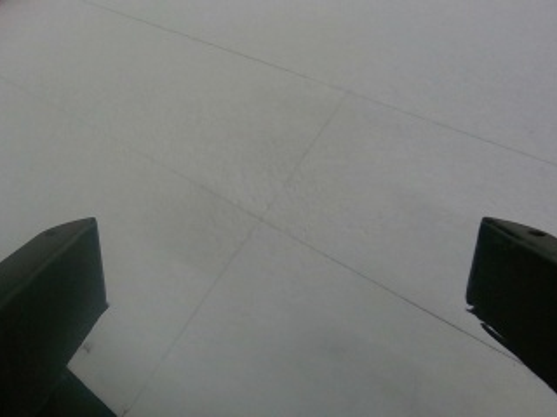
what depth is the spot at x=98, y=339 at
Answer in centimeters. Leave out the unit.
17.3
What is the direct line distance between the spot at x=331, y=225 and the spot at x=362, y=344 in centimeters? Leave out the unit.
5.6
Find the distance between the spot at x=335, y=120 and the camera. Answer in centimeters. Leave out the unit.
21.3
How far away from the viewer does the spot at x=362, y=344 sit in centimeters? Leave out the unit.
16.0
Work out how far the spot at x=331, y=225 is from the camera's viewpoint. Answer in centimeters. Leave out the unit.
18.5
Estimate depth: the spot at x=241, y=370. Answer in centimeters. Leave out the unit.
16.0
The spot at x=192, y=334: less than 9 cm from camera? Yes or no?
no
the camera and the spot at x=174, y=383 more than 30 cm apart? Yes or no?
no
